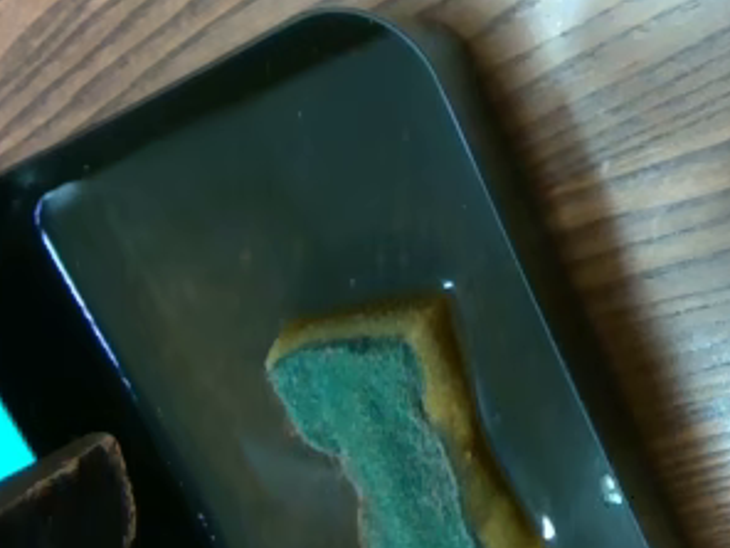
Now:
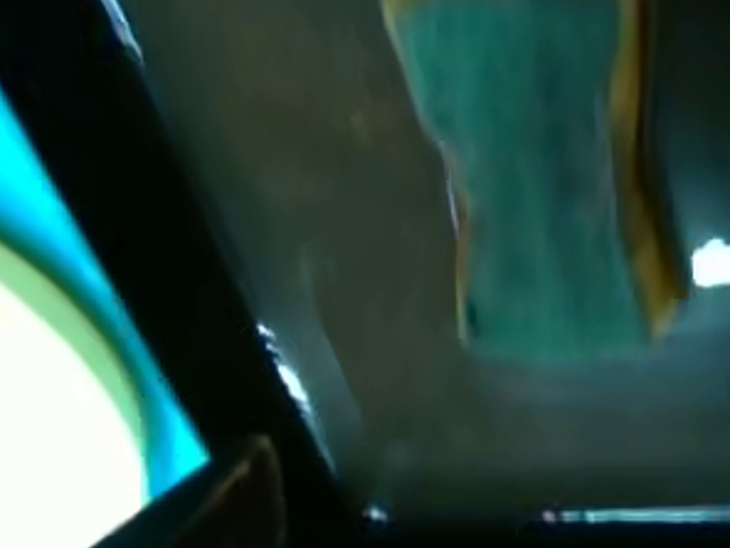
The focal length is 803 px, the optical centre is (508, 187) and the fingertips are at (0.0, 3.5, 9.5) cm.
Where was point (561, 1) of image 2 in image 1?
[371, 346]
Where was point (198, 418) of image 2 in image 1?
out of view
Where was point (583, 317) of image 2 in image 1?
out of view
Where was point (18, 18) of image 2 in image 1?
[49, 392]
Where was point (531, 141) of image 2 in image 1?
[373, 450]
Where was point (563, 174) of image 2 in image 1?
[404, 471]
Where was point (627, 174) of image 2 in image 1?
[460, 462]
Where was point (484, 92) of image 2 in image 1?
[337, 415]
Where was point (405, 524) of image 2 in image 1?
out of view
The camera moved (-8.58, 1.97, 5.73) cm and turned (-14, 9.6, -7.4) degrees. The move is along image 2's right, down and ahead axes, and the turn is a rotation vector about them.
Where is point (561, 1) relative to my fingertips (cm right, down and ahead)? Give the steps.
Same point in image 1: (371, 346)
Lens distortion: small
Without the rotation = (371, 346) rotated by (14, -9.6, 7.4) degrees = (223, 122)
Disparity in x = 223 - 561 = -338 px
Pixels from centre = 223 - 508 = -285 px
Depth = (focal length * move right - pixels from centre * move ahead) / disparity = (803 * (-8.58) - (-285) * 5.73) / (-338) = (-6889.74 - (-1633.05)) / (-338) = -5256.69 / (-338) = 15.6 cm
Right of the camera = (x - centre x) * depth / focal length = (561 - 508) * 15.6 / 803 = 1.0 cm
Down from the camera = (y - centre y) * depth / focal length = (1 - 187) * 15.6 / 803 = -3.6 cm
Offset = (right, down, depth) - fingertips = (1.0, -3.6, 15.6) - (0.0, 3.5, 9.5) = (1.0, -7.1, 6.1) cm
Between the fingers? no
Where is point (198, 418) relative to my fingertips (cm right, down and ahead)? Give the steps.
Same point in image 1: out of view, so can't triangulate
Depth by eye: about 22.6 cm
Right of the camera = (x - centre x) * depth / focal length = (198 - 508) * 22.6 / 803 = -8.7 cm
Down from the camera = (y - centre y) * depth / focal length = (418 - 187) * 22.6 / 803 = 6.5 cm
Offset = (right, down, depth) - fingertips = (-8.7, 6.5, 22.6) - (0.0, 3.5, 9.5) = (-8.7, 3.0, 13.1) cm
Between the fingers? no
